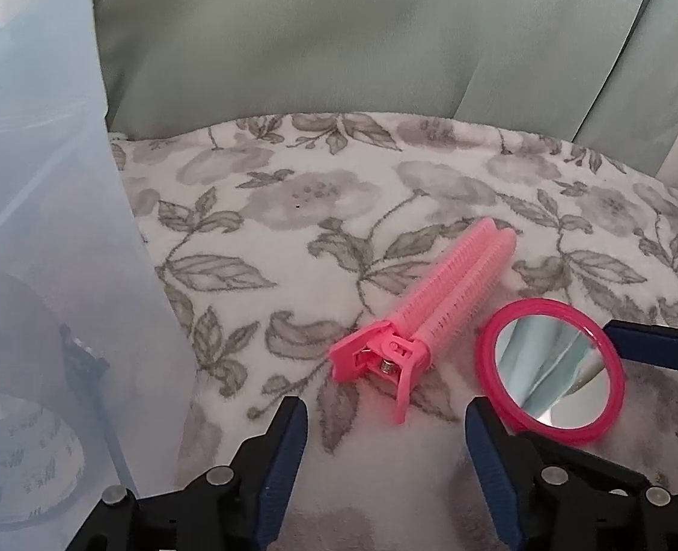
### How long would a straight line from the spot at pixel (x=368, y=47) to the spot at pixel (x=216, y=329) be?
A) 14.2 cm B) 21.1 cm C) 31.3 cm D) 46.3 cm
B

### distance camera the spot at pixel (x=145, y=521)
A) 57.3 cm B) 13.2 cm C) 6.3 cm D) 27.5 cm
C

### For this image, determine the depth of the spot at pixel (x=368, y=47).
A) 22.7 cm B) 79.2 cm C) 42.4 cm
A

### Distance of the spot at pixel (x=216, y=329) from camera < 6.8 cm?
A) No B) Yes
A

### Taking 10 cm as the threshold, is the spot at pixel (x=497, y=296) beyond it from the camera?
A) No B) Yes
B

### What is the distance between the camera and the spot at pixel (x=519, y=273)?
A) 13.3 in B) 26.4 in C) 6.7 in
C

